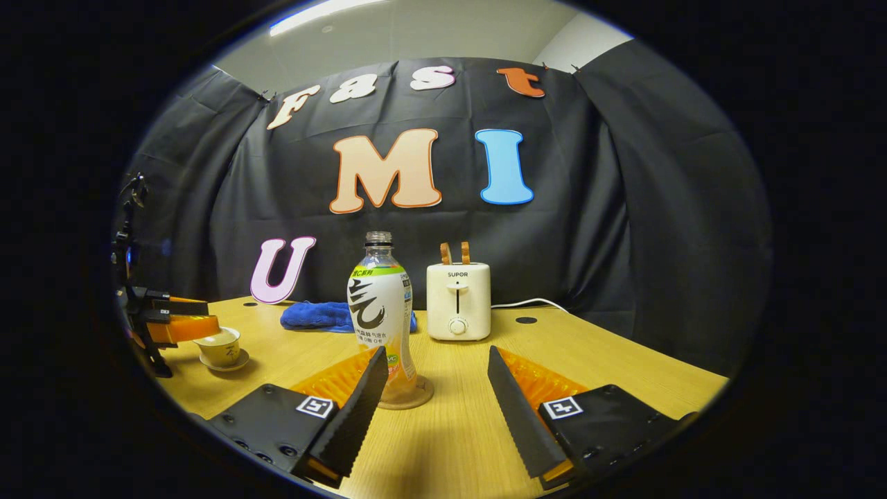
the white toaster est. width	4.8 in
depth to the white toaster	15.6 in
